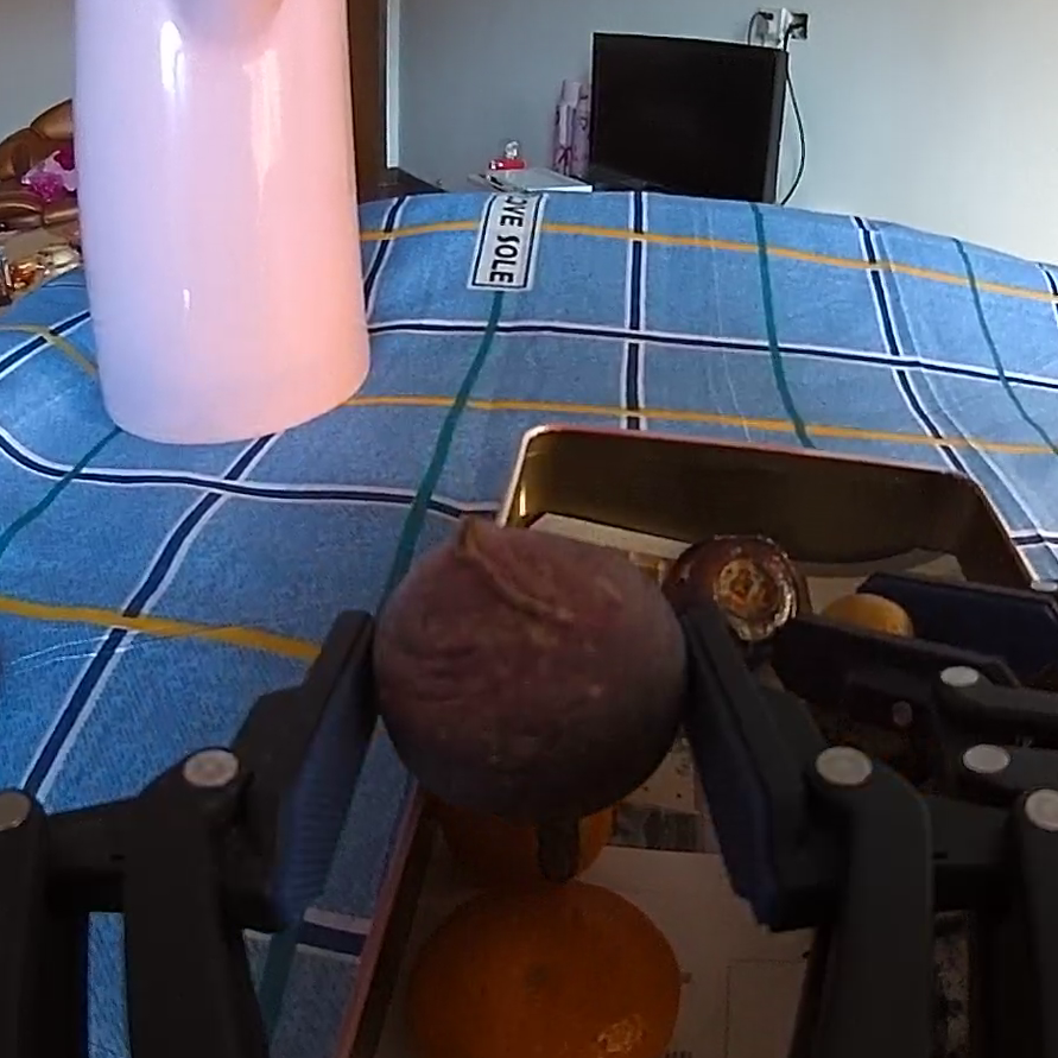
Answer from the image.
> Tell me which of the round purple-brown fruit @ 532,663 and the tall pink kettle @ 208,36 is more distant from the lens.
the tall pink kettle
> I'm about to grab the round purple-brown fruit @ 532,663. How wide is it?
approx. 4.3cm
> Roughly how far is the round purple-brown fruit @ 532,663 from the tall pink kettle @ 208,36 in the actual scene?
approx. 24.5cm
